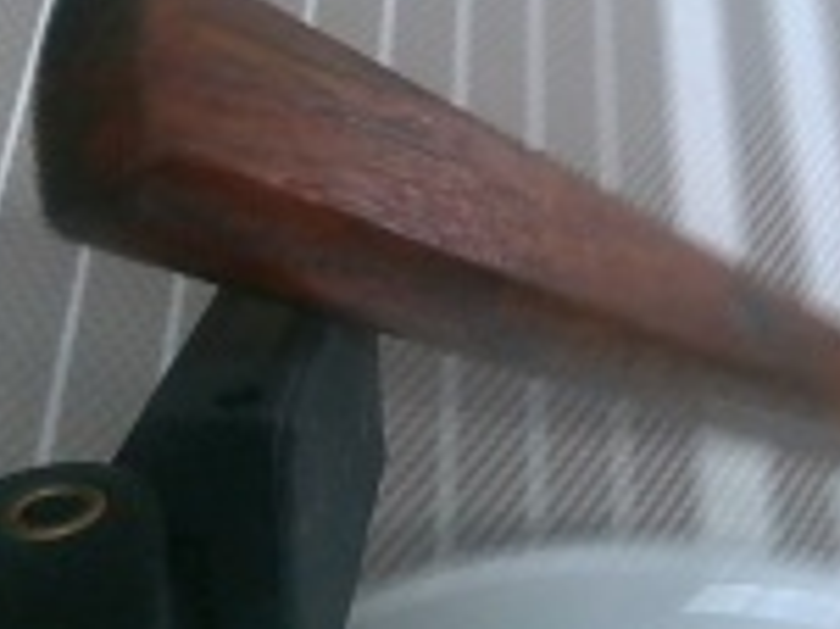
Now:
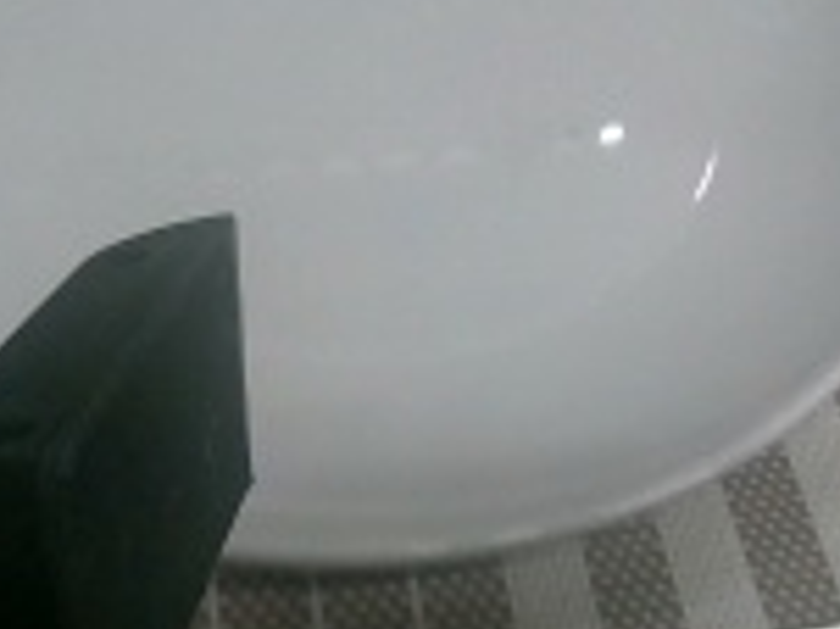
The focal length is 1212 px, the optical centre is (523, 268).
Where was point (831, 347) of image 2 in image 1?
out of view
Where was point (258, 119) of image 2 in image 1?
out of view
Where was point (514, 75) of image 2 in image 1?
out of view
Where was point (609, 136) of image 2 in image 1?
out of view
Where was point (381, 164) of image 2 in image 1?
out of view
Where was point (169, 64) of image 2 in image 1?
out of view
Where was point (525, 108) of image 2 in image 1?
out of view
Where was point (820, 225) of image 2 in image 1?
out of view
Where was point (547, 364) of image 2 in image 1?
out of view
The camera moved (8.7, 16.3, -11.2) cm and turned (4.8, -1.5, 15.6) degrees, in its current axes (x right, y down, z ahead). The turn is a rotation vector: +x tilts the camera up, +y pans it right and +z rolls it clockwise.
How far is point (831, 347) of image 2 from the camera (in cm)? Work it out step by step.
Match in image 1: out of view, so can't triangulate
Depth by eye ≈ 16.9 cm
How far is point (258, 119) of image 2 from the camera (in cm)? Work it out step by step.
Match in image 1: out of view, so can't triangulate
Depth by eye ≈ 20.1 cm
